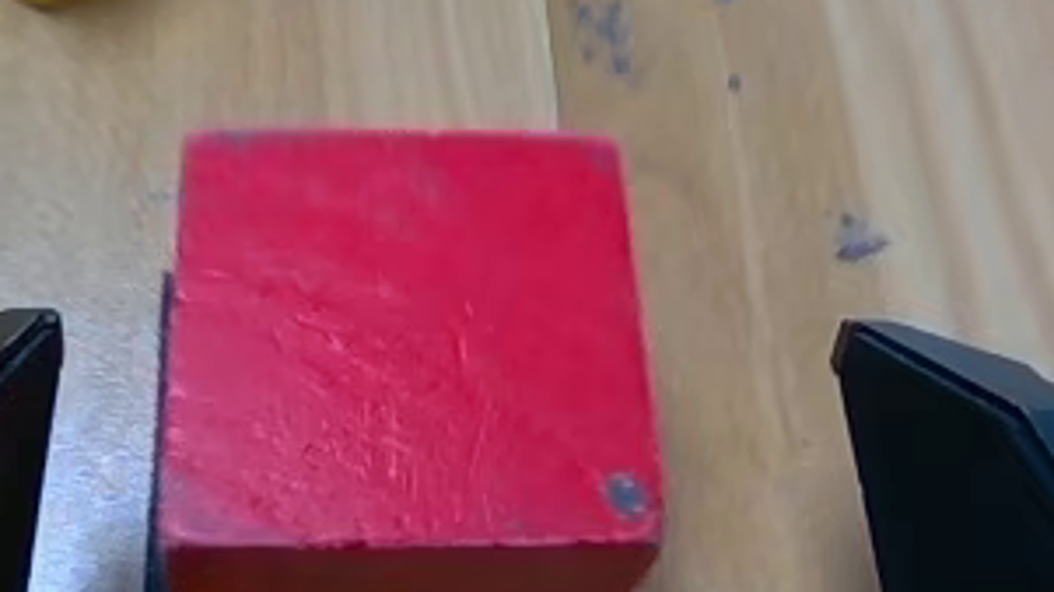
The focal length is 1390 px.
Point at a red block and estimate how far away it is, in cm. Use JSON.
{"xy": [407, 383], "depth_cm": 11.2}
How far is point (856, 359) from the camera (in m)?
0.12
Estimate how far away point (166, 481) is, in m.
0.11
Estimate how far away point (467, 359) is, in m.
0.11
